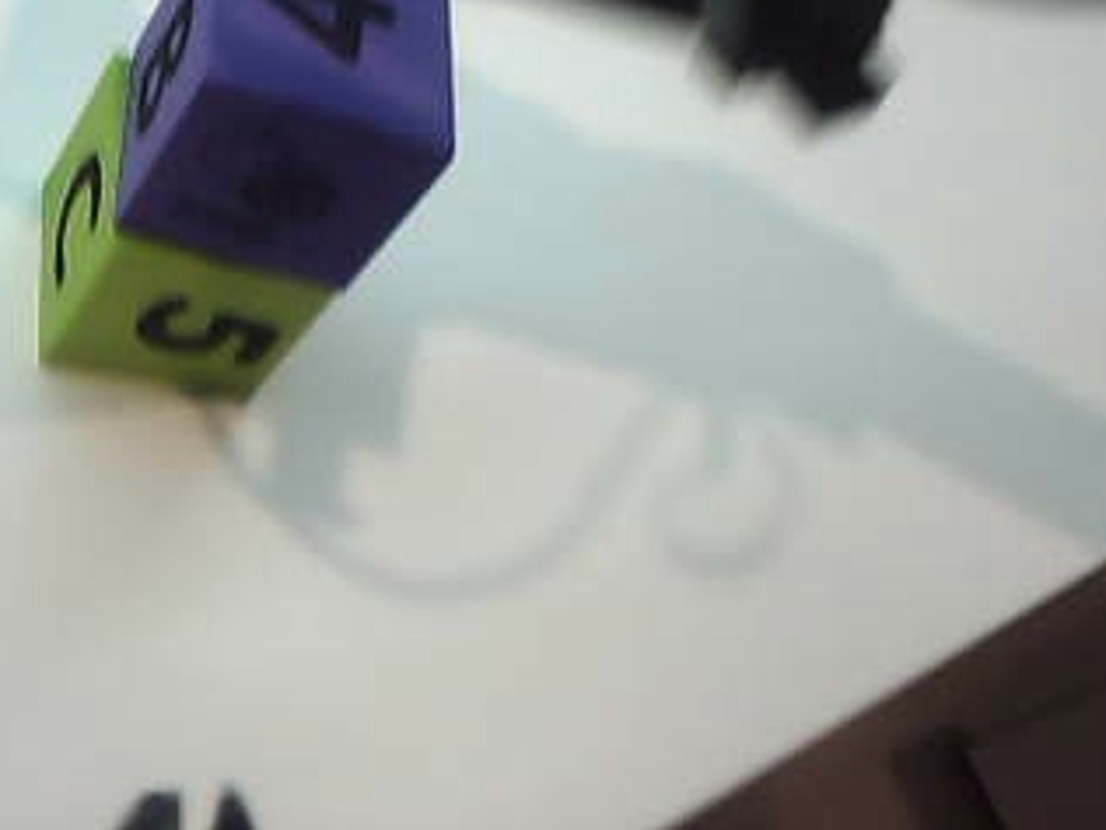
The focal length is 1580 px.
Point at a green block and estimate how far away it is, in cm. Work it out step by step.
Position in the image: (127, 302)
Endpoints: (52, 173), (248, 392)
Size in the image = √((248 - 52)² + (392 - 173)²) = 294 px
True size ≈ 6.6 cm
Distance from the camera = focal length · true size / size in the image = 1580 · 6.6 / 294 = 35.5 cm
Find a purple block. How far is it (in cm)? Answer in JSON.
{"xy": [292, 61], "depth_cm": 28.6}
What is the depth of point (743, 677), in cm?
38.0
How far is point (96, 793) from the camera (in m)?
0.296
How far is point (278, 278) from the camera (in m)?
0.320
